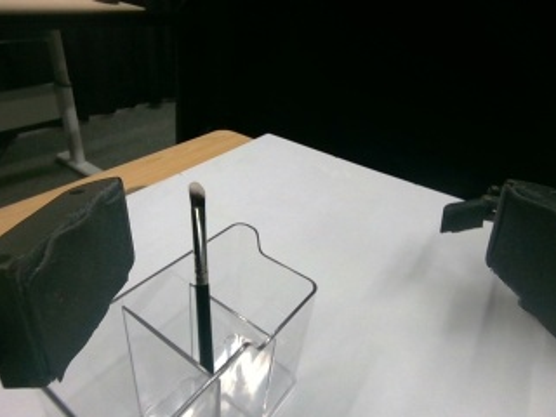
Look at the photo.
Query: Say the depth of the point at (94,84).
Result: 208.6 centimeters
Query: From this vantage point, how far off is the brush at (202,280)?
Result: 19.9 centimeters
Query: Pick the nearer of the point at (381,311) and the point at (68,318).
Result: the point at (68,318)
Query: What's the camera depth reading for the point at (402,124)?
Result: 88.4 centimeters
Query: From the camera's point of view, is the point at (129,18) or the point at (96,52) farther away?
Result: the point at (96,52)
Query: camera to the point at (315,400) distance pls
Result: 24.7 centimeters
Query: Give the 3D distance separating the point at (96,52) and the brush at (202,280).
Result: 222.3 centimeters
